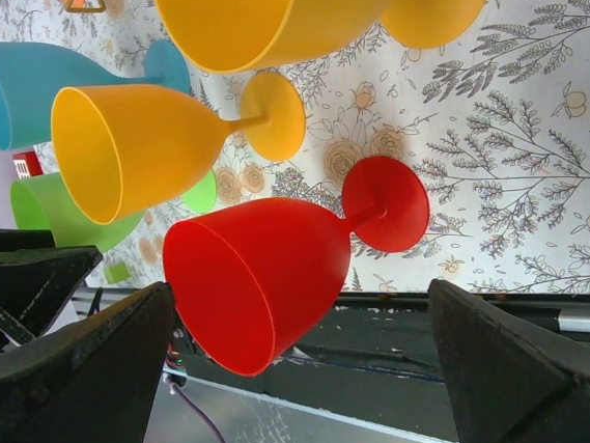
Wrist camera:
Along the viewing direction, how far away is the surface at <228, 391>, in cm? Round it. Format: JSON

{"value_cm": 58}

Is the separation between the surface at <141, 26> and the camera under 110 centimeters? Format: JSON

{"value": true}

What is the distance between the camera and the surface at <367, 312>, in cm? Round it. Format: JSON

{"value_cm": 38}

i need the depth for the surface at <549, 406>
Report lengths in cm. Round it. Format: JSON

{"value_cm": 7}

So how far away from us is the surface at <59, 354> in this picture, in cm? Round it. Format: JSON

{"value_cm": 8}

